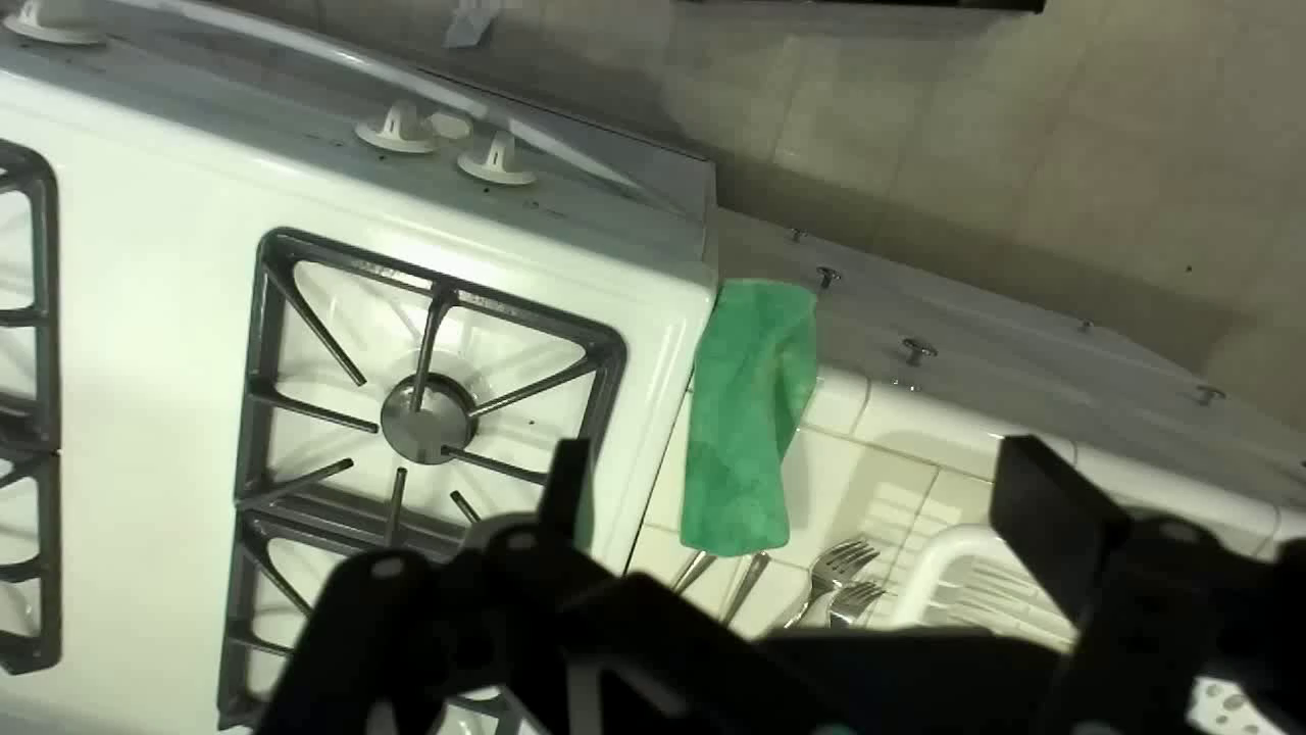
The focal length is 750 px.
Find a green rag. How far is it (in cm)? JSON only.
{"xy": [750, 419], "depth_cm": 50.5}
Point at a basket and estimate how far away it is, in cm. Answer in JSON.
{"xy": [934, 562], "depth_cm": 43.8}
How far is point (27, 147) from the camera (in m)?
0.499
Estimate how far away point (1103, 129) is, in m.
1.255
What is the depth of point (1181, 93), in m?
1.221
